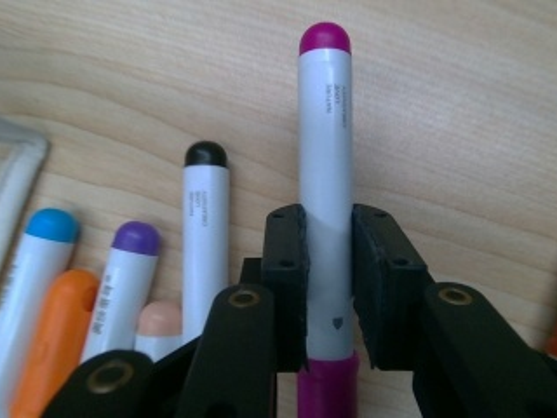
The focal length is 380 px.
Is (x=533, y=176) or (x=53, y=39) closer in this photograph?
(x=533, y=176)

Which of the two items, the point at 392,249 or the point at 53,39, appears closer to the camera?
the point at 392,249

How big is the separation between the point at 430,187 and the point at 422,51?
50mm

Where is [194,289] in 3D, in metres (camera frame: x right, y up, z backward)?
(-0.026, -0.025, -0.118)

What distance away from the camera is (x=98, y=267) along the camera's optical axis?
0.14 m

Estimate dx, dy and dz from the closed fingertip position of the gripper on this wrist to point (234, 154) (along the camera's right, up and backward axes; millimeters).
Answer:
(-29, 26, -25)

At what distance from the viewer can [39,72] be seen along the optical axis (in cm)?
14.8

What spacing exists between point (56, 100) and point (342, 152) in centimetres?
11.8

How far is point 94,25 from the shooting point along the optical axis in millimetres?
148

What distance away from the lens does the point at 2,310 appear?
0.12 m

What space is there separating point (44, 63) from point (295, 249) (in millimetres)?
134

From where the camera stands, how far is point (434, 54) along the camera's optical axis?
13.5cm

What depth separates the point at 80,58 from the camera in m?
0.15

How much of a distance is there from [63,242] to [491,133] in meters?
0.15

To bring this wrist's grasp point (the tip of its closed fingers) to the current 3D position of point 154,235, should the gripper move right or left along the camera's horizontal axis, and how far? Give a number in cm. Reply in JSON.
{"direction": "left", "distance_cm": 5.4}

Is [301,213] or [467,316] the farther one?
[301,213]

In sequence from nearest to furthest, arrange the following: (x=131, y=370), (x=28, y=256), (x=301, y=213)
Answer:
1. (x=131, y=370)
2. (x=301, y=213)
3. (x=28, y=256)

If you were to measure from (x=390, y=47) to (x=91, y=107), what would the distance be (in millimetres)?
113

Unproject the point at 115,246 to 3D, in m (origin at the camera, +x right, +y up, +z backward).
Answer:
(-0.051, -0.012, -0.122)

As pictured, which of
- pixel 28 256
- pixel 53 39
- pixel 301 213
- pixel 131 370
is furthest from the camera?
pixel 53 39

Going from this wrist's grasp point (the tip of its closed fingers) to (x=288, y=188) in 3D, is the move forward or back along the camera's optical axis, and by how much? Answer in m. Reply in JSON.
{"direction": "forward", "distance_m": 0.022}

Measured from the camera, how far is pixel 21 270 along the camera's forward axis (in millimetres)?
124

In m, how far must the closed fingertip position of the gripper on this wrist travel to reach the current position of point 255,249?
0.03

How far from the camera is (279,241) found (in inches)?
3.16

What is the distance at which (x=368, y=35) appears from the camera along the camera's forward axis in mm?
138

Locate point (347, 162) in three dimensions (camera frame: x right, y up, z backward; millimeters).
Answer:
(16, 11, -87)

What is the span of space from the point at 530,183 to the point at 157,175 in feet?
0.43
